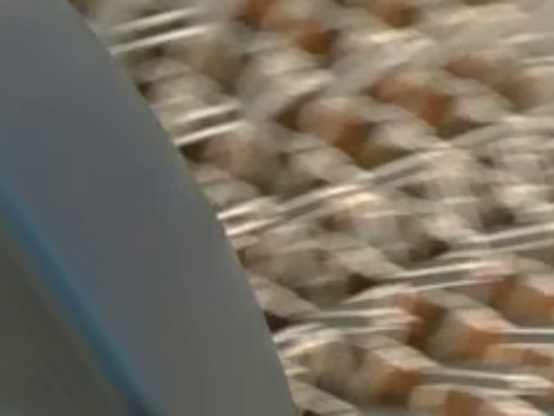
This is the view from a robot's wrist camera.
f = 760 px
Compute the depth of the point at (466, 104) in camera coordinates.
~40.6 centimeters.
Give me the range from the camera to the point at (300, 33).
~38.3 centimeters.
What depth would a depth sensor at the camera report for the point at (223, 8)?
~37.3 centimeters.
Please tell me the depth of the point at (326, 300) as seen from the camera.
~37.5 centimeters.
